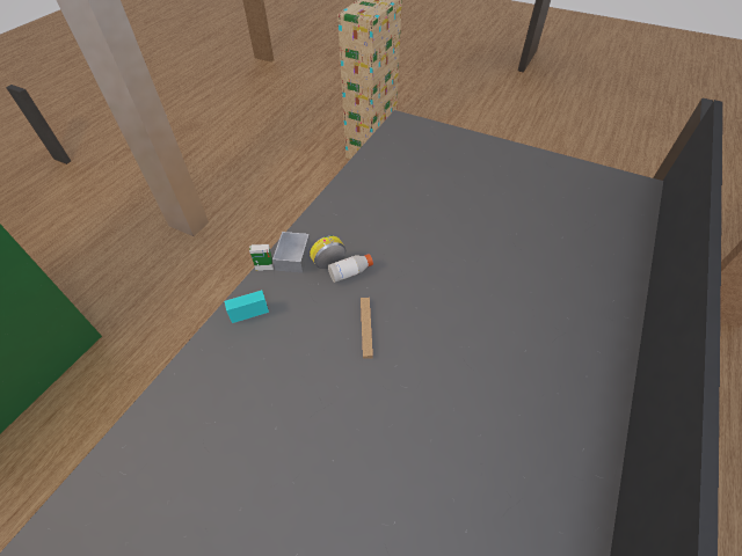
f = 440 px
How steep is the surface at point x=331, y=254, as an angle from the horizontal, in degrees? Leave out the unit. 90
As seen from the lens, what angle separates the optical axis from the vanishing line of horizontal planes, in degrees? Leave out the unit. 51
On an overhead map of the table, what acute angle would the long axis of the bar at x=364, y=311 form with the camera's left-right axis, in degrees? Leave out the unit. 87
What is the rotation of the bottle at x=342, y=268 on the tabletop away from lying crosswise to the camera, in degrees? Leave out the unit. 26
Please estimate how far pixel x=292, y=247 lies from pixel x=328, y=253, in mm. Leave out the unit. 139
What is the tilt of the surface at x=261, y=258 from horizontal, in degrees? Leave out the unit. 90
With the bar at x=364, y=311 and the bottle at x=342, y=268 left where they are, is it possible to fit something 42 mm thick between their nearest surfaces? Yes.
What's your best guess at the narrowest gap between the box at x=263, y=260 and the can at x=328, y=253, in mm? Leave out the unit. 96
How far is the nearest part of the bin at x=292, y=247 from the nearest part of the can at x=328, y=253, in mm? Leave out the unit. 18
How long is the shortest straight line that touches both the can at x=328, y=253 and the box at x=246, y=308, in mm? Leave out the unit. 143
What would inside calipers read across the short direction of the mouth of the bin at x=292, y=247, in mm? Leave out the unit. 65
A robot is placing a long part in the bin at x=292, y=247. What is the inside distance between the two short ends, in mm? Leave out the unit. 91
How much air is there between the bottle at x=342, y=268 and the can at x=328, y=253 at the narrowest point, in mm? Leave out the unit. 10
